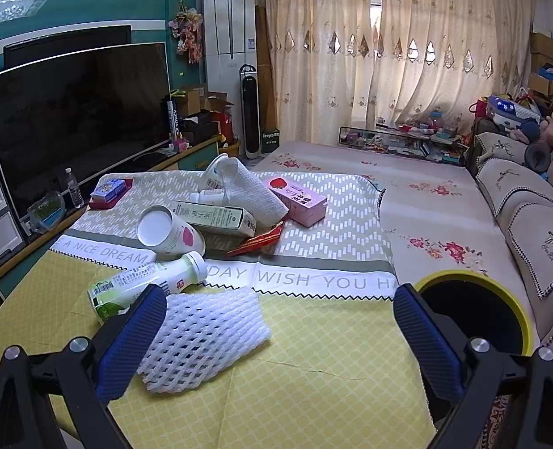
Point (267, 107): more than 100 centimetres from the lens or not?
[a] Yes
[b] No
a
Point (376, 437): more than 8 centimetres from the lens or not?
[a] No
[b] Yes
b
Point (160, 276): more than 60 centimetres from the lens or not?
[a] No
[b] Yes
a
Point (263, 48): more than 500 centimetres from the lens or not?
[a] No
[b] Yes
a
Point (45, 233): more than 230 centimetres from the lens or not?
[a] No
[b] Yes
a
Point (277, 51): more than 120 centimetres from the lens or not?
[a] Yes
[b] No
a
